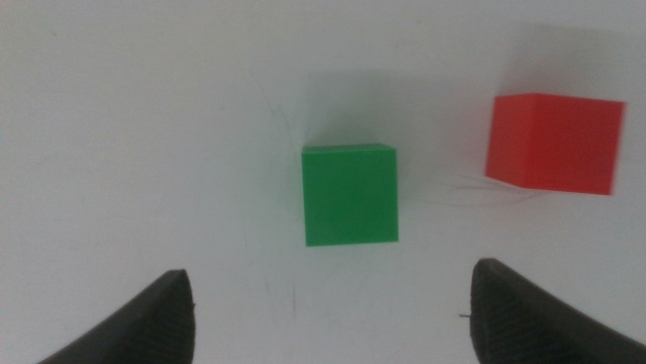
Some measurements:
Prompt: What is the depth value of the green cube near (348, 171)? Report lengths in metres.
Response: approximately 0.230 metres

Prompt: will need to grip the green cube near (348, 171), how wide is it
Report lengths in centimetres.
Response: approximately 4.7 centimetres

